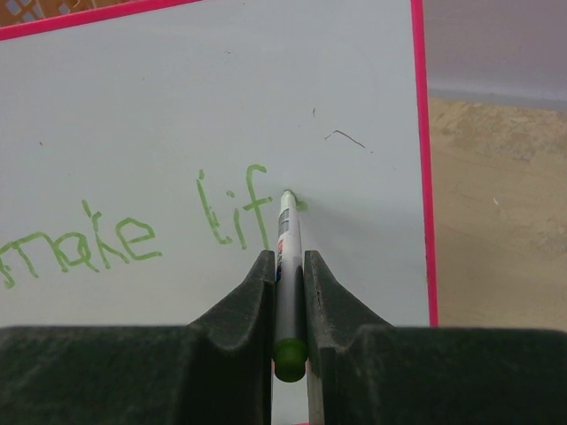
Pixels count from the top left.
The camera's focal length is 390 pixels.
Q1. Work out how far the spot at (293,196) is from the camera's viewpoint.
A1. ~21.2cm.

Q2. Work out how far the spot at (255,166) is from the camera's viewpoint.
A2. ~21.4cm.

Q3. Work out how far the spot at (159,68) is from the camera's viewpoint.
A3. ~20.0cm.

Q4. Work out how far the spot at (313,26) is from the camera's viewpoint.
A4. ~18.9cm.

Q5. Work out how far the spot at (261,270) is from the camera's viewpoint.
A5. ~11.9cm.

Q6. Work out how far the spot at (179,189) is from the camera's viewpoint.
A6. ~22.1cm.

